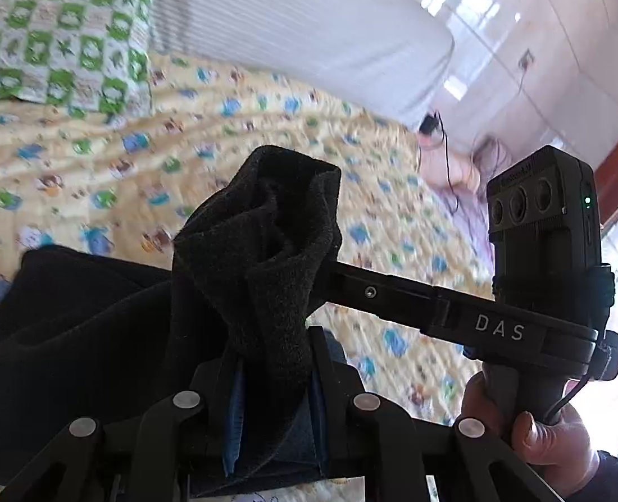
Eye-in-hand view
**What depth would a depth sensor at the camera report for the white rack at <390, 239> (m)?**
No white rack in view

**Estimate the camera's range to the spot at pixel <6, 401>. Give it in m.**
Approximately 0.114 m

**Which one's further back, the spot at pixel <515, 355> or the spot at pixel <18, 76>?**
The spot at pixel <18, 76>

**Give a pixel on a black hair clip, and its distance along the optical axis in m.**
Not in frame

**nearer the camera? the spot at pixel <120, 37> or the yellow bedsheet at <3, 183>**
The yellow bedsheet at <3, 183>

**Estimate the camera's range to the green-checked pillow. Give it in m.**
Approximately 0.257 m

